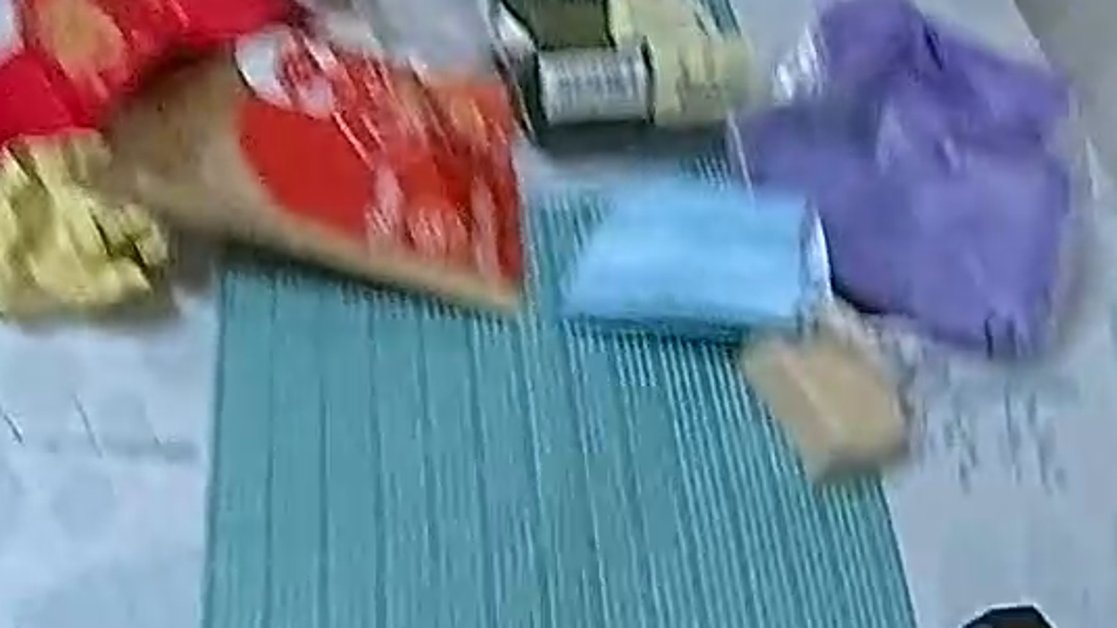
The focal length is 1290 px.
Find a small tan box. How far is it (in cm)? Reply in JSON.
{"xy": [838, 407], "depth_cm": 41.6}
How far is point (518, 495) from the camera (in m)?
0.410
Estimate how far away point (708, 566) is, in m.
0.403
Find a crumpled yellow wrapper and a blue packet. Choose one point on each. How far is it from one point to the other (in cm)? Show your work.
Crumpled yellow wrapper: at (44, 240), depth ≈ 41.3 cm
Blue packet: at (692, 261), depth ≈ 44.8 cm
Gap in the image plane ≈ 22.0 cm
Depth gap = 44.8 - 41.3 = 3.5 cm
Straight-line distance = sqrt(gap in the image plane^2 + depth gap^2) = sqrt(22.0^2 + 3.5^2) = 22.3 cm
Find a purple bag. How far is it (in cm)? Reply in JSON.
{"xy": [932, 167], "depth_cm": 48.3}
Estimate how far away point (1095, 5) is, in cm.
61.0
